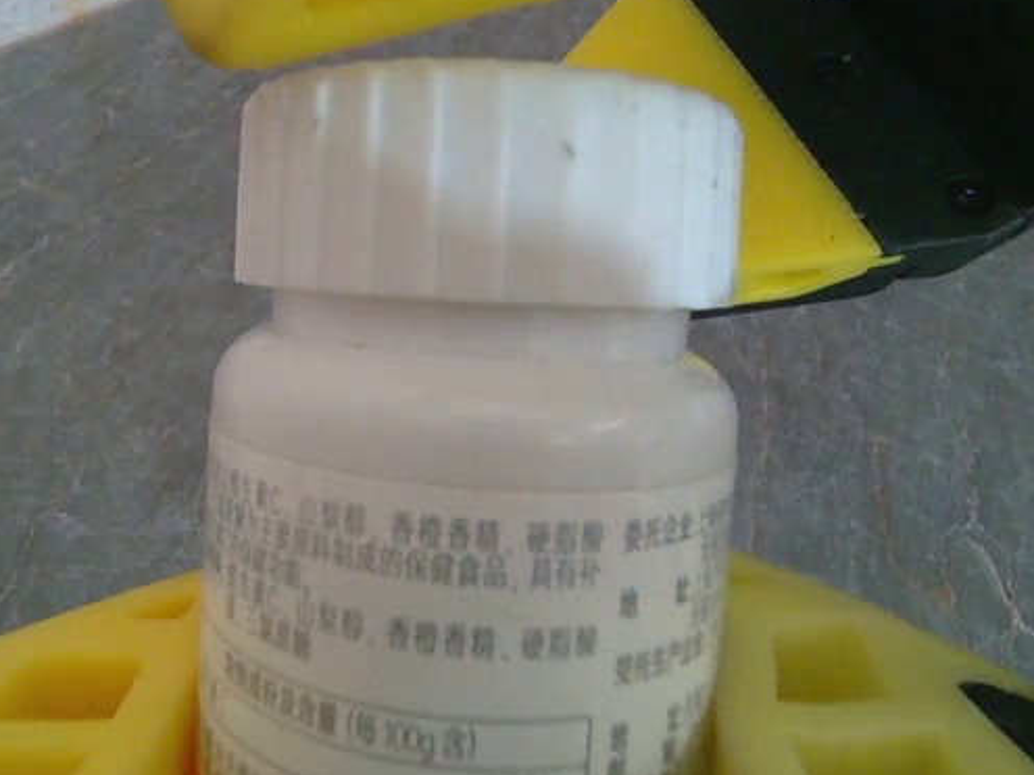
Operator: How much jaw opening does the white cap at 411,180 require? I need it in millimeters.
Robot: Roughly 17 mm
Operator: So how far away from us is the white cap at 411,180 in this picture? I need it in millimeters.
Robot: Roughly 59 mm
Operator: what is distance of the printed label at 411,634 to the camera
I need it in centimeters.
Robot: Roughly 5.7 cm
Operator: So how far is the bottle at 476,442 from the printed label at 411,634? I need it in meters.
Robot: Roughly 0.014 m
